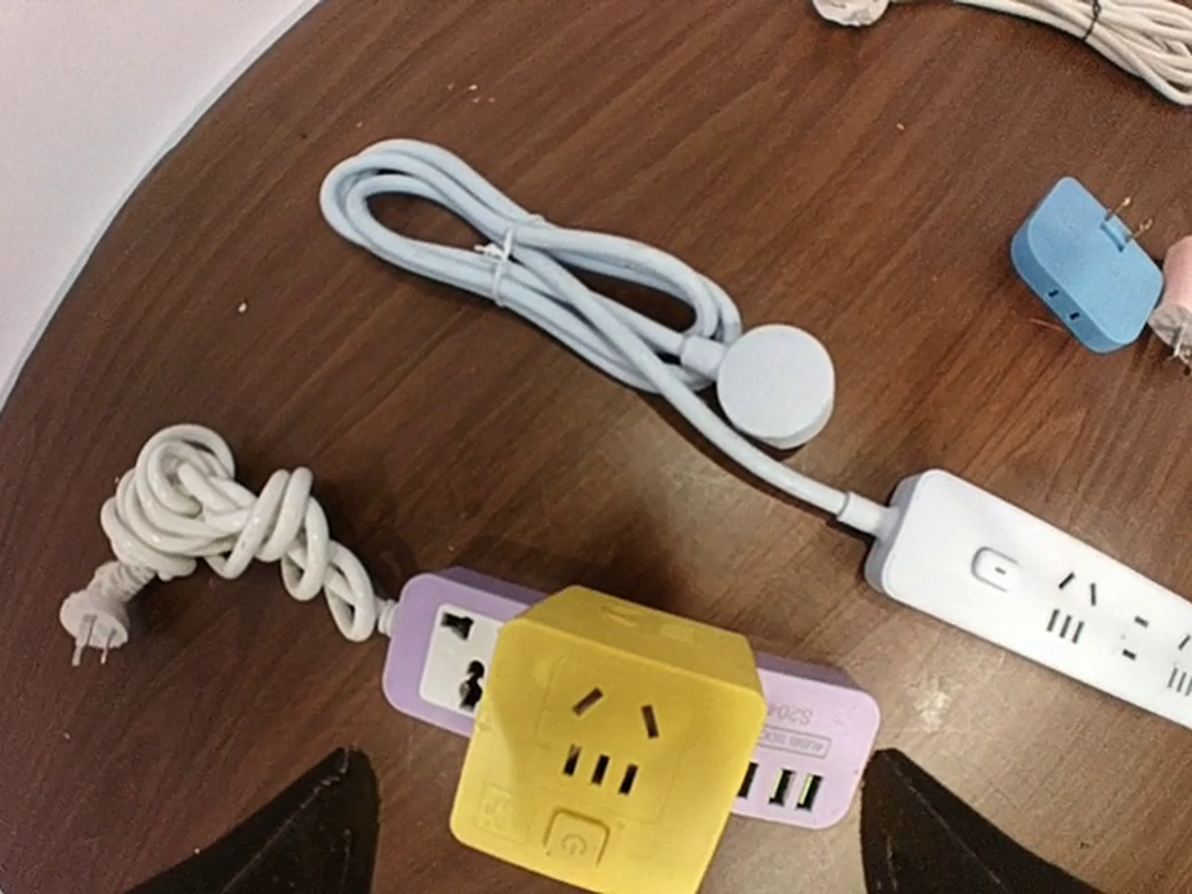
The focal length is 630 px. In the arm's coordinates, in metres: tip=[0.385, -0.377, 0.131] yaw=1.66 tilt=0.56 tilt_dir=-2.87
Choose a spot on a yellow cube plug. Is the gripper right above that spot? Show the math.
Yellow cube plug: at (623, 716)
Where the gripper would land: (635, 737)
Gap right in the picture ≈ -0.003 m
Gap up in the picture ≈ 0.005 m
Picture right, in the arm's axes = (cos(yaw), sin(yaw)) = (cos(1.66), sin(1.66)) = (-0.089, 0.996)
Picture up, in the arm's axes = (-sin(yaw), cos(yaw)) = (-0.996, -0.089)
Move = gap right · picture right + gap up · picture up = -0.003 · (-0.089, 0.996) + 0.005 · (-0.996, -0.089) = (-0.005, -0.003) m
Goal = tip + move = (0.385, -0.377) + (-0.005, -0.003) = (0.380, -0.380) m
Distance to move = √((-0.005)² + (-0.003)²) = 0.006 m
Lined up (within 0.02 m)? 0.006 < 0.02, so yes
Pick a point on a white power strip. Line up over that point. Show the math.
White power strip: at (961, 557)
Where the gripper would land: (635, 737)
Gap right in the picture ≈ 0.100 m
Gap up in the picture ≈ 0.035 m
Picture right, in the arm's axes = (cos(yaw), sin(yaw)) = (cos(1.66), sin(1.66)) = (-0.089, 0.996)
Picture up, in the arm's axes = (-sin(yaw), cos(yaw)) = (-0.996, -0.089)
Move = gap right · picture right + gap up · picture up = 0.100 · (-0.089, 0.996) + 0.035 · (-0.996, -0.089) = (-0.044, 0.096) m
Goal = tip + move = (0.385, -0.377) + (-0.044, 0.096) = (0.341, -0.281) m
Distance to move = √((-0.044)² + 0.096²) = 0.106 m
Lined up before the move (within 0.02 m)? 0.106 ≥ 0.02, so no
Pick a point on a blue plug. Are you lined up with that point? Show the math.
Blue plug: at (1073, 250)
Where the gripper would land: (635, 737)
Gap right in the picture ≈ 0.169 m
Gap up in the picture ≈ 0.151 m
Picture right, in the arm's axes = (cos(yaw), sin(yaw)) = (cos(1.66), sin(1.66)) = (-0.089, 0.996)
Picture up, in the arm's axes = (-sin(yaw), cos(yaw)) = (-0.996, -0.089)
Move = gap right · picture right + gap up · picture up = 0.169 · (-0.089, 0.996) + 0.151 · (-0.996, -0.089) = (-0.165, 0.155) m
Goal = tip + move = (0.385, -0.377) + (-0.165, 0.155) = (0.220, -0.222) m
Distance to move = √((-0.165)² + 0.155²) = 0.226 m
Lined up (within 0.02 m)? 0.226 ≥ 0.02, so no
